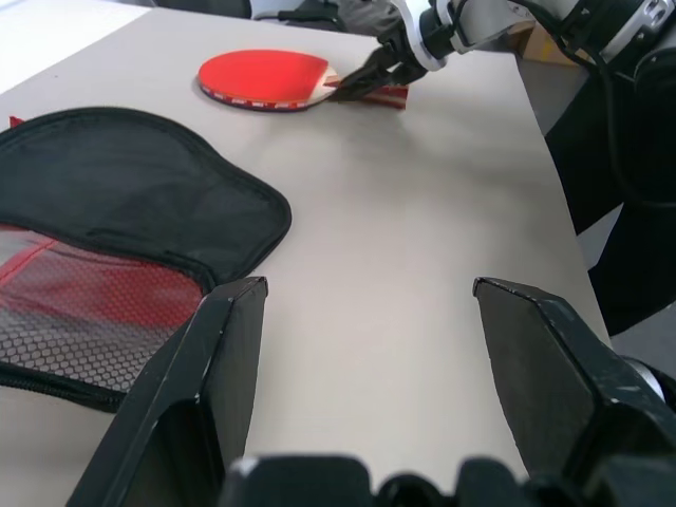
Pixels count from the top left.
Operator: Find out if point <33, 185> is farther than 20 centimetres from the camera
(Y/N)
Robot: Y.
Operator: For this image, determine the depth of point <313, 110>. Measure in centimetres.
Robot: Roughly 44.7 centimetres.
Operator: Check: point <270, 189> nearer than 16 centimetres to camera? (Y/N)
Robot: N.
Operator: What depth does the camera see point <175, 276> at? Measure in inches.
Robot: Roughly 9.8 inches.
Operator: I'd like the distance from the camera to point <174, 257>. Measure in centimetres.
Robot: Roughly 25.9 centimetres.
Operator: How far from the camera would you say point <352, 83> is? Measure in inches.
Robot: Roughly 17.9 inches.
